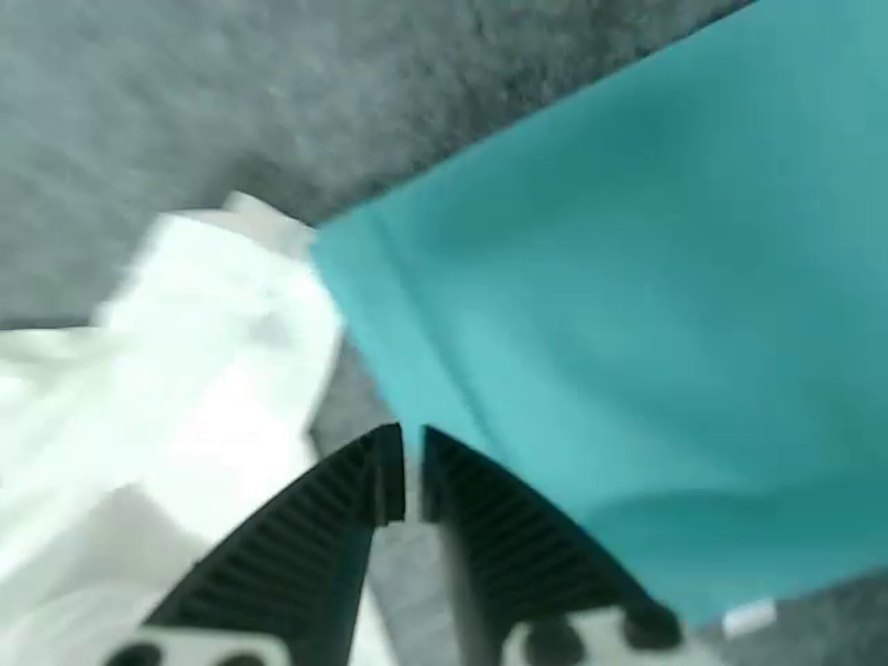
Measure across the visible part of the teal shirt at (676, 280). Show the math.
Real size ≈ 15.7 cm
Opposite edges: (580, 91), (832, 584)
Apparent size = √((832 - 580)² + (584 - 91)²) = 554 px
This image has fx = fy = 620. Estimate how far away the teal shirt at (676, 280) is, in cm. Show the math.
Distance = focal length · real size / apparent size = 620 · 15.7 / 554 = 17.6 cm
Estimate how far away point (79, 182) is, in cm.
19.6
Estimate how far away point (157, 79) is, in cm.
18.8
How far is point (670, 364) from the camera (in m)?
0.179
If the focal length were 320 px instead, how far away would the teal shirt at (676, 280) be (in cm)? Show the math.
Distance = focal length · real size / apparent size = 320 · 15.7 / 554 = 9.1 cm
